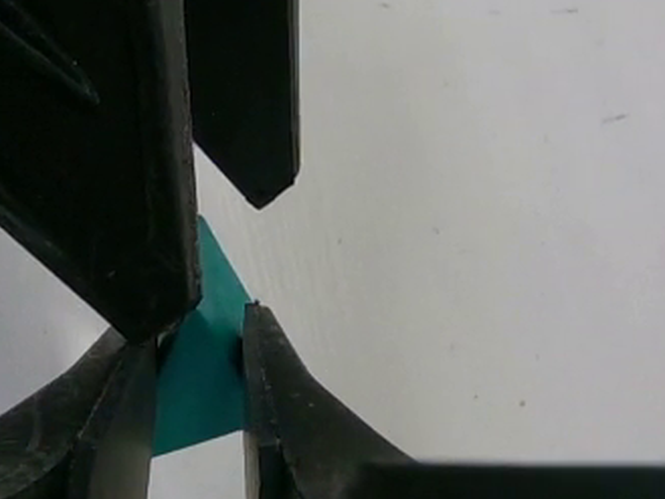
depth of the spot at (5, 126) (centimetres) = 10.0
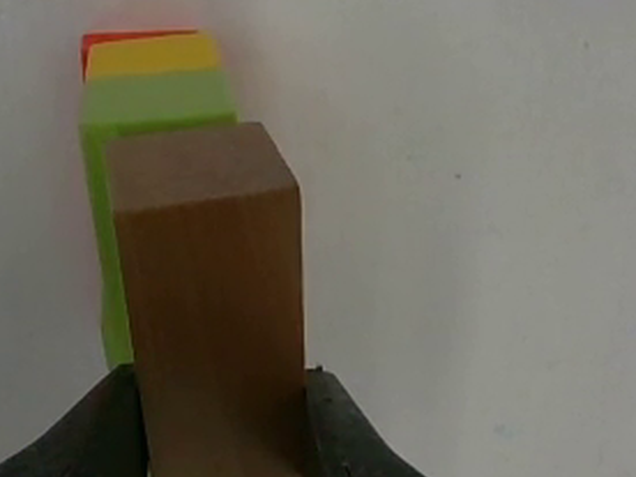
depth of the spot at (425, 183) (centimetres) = 22.4
